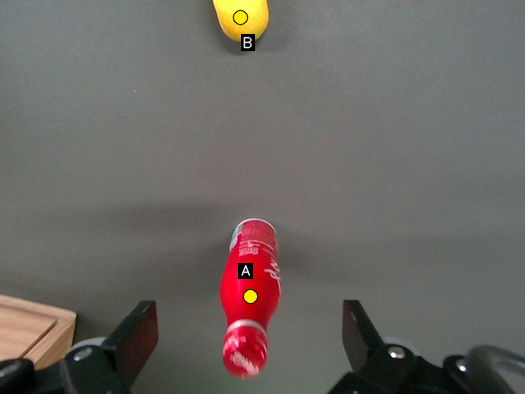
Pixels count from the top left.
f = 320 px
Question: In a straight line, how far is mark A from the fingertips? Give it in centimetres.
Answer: 5.8 centimetres.

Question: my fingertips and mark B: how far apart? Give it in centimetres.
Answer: 23.6 centimetres.

